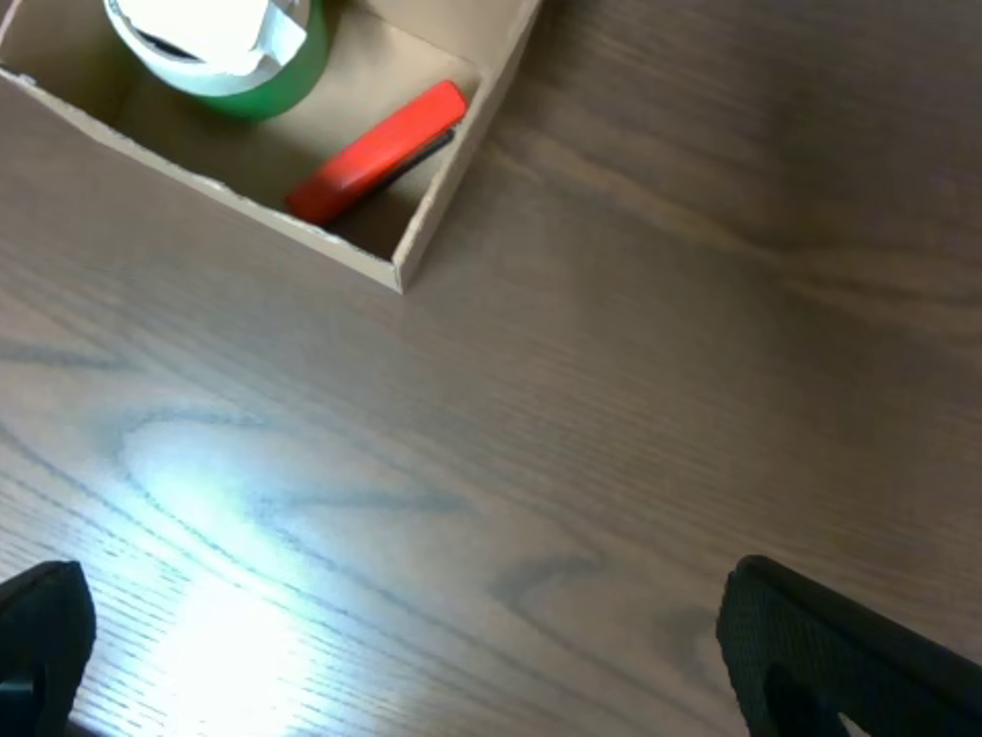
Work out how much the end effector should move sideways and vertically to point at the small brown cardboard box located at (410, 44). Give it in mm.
Right 3 millimetres; up 81 millimetres
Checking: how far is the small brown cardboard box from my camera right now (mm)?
Approx. 363 millimetres
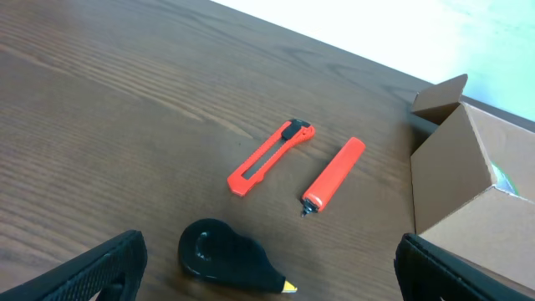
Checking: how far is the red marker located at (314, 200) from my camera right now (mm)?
Approx. 252 millimetres
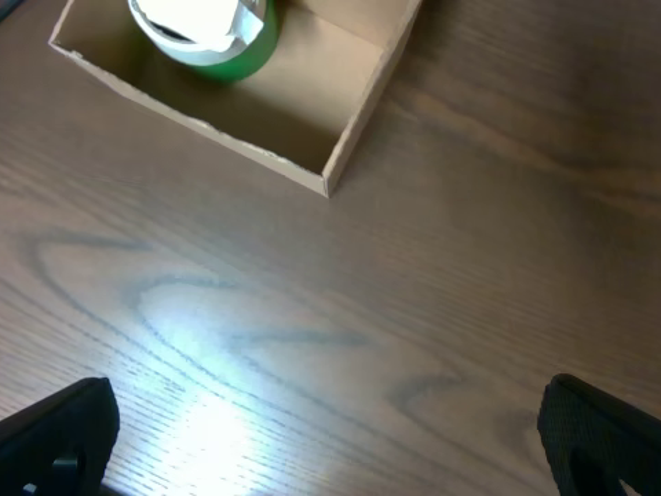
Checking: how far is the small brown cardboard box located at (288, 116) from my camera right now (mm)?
Approx. 365 millimetres
